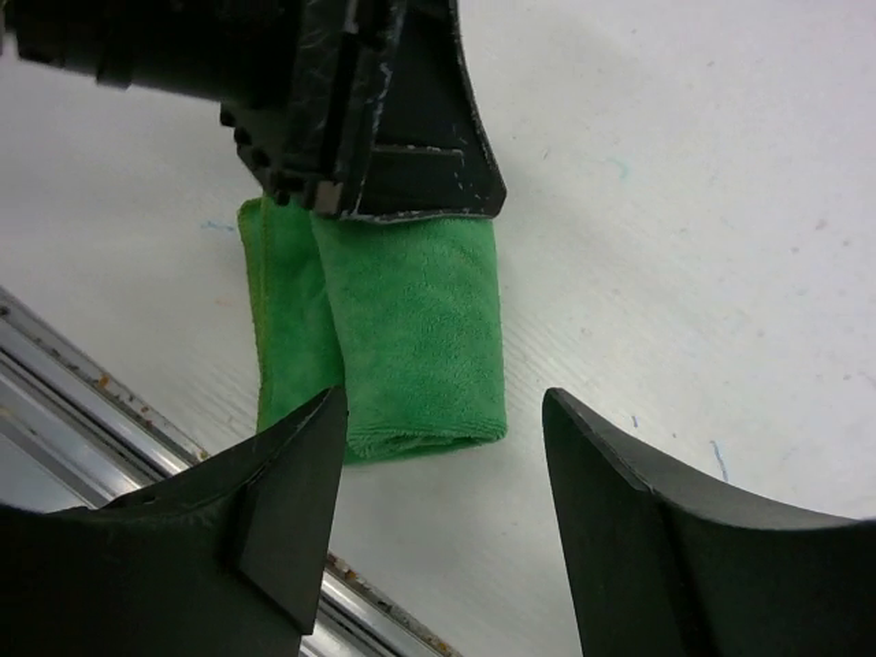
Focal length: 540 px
The arm's lateral step to align the jaws with the green towel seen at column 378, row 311 is 0.024 metres left.
For the fingertips to be even with the green towel, the arm must advance 0.050 metres.
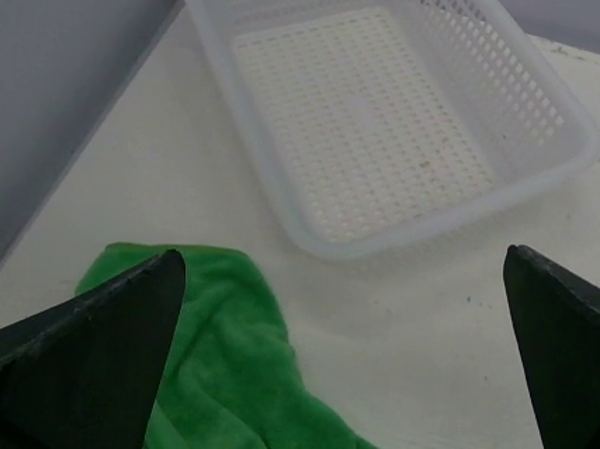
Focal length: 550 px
The arm's lateral step to align the jaws with the green cloth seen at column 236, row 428 is 0.083 metres left.
For the fingertips to be even with the green cloth, the arm must advance 0.030 metres.
